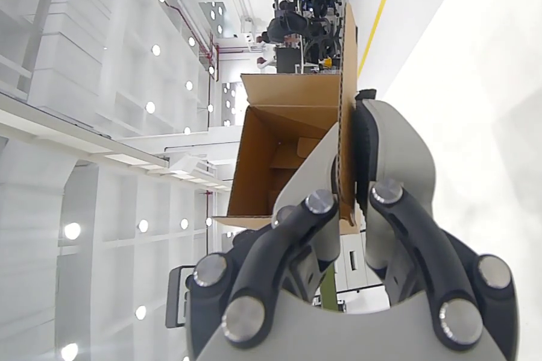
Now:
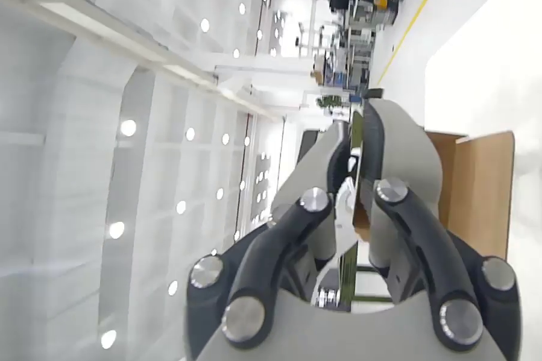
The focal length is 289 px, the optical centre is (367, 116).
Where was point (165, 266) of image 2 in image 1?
out of view
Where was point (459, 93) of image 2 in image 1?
hidden
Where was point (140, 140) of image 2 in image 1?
[87, 243]
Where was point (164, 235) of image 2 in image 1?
[125, 348]
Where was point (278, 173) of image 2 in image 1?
hidden
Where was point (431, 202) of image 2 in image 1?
on the gripper
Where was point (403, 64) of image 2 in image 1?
hidden
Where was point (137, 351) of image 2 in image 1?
out of view
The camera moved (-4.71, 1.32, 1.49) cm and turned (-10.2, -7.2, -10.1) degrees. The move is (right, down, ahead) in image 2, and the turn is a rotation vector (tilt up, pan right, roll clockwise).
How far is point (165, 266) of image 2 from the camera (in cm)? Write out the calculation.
Same point in image 1: out of view, so can't triangulate
Depth ≈ 426.3 cm
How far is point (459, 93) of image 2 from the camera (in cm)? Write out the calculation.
Same point in image 1: hidden, so can't triangulate
Depth ≈ 55.6 cm
